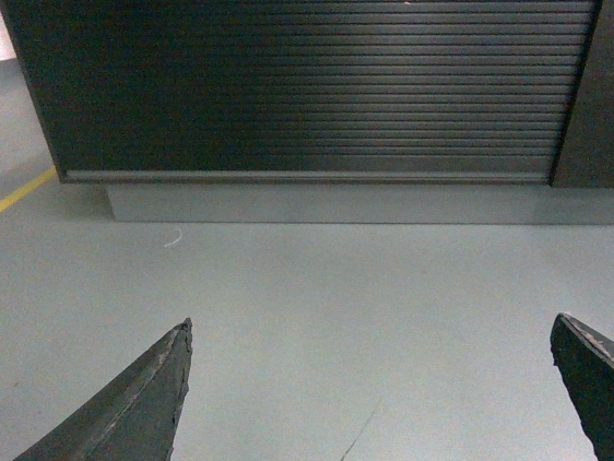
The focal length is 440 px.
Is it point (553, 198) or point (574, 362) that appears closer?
point (574, 362)

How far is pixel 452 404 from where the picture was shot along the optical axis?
75.8cm

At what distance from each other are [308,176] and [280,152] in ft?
0.327

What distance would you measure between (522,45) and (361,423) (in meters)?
0.892

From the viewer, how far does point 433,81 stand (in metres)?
1.043

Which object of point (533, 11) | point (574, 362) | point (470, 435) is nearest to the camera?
point (574, 362)

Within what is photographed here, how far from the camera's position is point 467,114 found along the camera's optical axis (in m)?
1.074

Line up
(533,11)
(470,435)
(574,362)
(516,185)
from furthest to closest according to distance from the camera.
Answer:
1. (516,185)
2. (533,11)
3. (470,435)
4. (574,362)

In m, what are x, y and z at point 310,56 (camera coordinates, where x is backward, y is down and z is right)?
(-1.039, -0.413, 0.010)

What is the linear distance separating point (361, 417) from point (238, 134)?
753 millimetres

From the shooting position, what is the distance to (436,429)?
719 mm

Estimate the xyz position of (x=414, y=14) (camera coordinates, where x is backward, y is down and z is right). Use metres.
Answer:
(-0.976, -0.486, 0.242)

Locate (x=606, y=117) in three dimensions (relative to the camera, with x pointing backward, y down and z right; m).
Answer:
(-1.033, -0.276, 0.730)

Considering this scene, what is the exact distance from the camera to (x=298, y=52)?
1.039 meters

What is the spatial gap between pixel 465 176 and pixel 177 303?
799mm

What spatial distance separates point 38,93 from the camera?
1.120 metres

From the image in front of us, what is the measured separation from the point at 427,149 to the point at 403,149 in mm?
62

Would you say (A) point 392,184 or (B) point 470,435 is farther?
(A) point 392,184

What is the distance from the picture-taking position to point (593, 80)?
995 mm

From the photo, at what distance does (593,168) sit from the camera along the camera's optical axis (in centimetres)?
109.7

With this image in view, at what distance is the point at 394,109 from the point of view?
1084 millimetres

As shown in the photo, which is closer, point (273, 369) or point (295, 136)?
point (273, 369)

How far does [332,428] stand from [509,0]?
956mm
